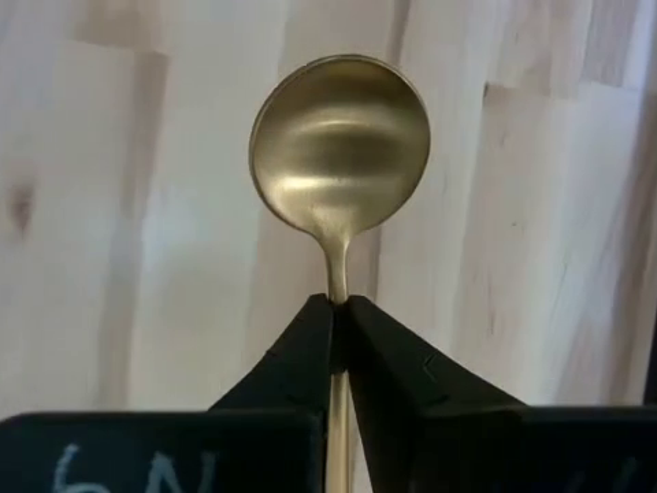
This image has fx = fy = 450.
- Who's closer to the camera, pixel (341, 292) or pixel (196, 225)?
- The closer one is pixel (341, 292).
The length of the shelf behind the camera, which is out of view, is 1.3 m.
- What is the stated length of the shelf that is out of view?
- 1.3 m
- Which of the gold spoon at pixel (338, 137) or pixel (203, 39) is the shorter distance from the camera?
- The gold spoon at pixel (338, 137), by the look of it.
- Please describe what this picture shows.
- A gold-coloured spoon with a round bowl is held between the black jaws of a gripper above a pale, wood-grained surface.
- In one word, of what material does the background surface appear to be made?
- Wood
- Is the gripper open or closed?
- Closed, gripping an object
- What's the straight distance from pixel (196, 225) over to the gold spoon at pixel (338, 137)?
- 4.0 in
